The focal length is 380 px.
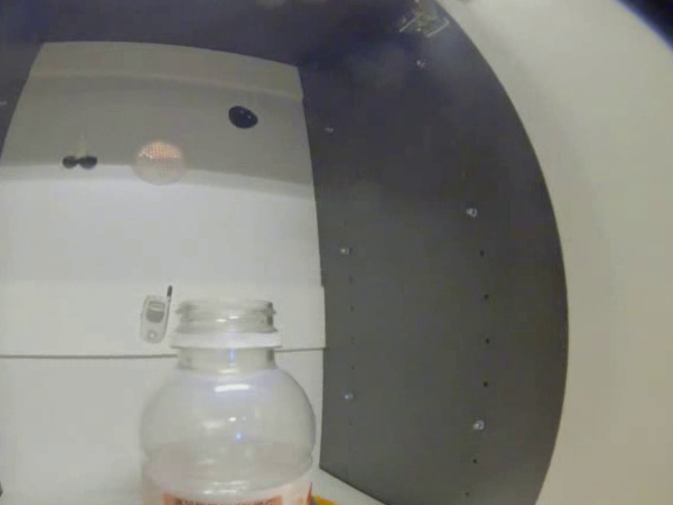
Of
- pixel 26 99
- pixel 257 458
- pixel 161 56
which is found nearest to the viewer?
pixel 257 458

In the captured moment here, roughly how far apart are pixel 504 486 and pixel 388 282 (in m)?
0.220

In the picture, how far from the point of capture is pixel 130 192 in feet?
1.100

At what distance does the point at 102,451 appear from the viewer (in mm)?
248

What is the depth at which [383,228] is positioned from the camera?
355 mm

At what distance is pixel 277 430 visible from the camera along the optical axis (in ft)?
0.321

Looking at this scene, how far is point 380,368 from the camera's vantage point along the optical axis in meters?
0.337

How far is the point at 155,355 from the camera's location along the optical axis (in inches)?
12.05

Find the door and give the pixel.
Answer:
(638, 292)

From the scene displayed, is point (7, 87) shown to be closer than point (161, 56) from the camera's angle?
Yes

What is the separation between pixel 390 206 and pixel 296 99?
271 mm

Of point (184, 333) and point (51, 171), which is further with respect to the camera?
point (51, 171)

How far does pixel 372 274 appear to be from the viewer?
0.364 meters

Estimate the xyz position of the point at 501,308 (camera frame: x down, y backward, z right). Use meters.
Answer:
(0.037, -0.238, 0.116)

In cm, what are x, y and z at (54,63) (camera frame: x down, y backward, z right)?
(-30.1, -32.0, -31.9)

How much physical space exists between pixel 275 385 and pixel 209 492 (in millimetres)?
42

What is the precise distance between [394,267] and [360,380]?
13.2 centimetres

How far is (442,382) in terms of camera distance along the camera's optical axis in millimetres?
273
